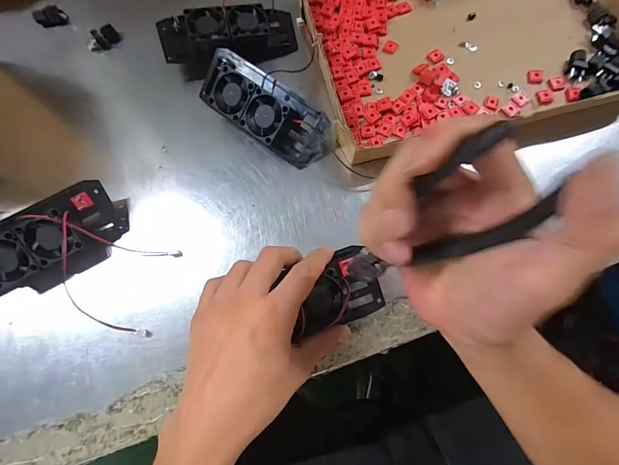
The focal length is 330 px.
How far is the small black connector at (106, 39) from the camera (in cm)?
36.8
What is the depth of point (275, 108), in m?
0.303
